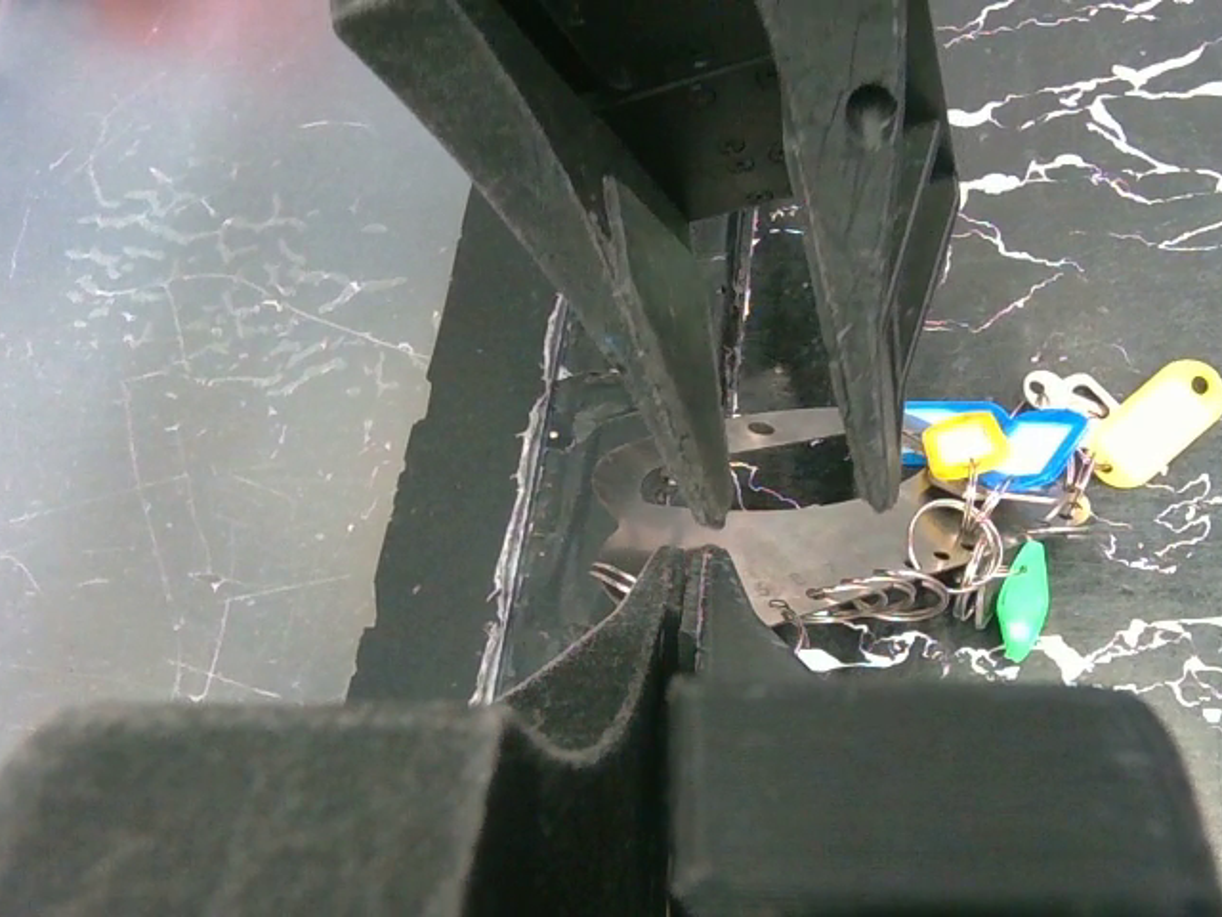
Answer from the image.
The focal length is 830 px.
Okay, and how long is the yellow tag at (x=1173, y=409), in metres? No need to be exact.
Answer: 0.05
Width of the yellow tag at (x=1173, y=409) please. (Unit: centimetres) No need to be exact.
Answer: 2
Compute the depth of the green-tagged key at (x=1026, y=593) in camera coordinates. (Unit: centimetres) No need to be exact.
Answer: 24
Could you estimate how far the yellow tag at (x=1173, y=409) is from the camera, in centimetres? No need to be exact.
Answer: 25
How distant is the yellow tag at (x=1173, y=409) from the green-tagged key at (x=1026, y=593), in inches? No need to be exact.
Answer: 3
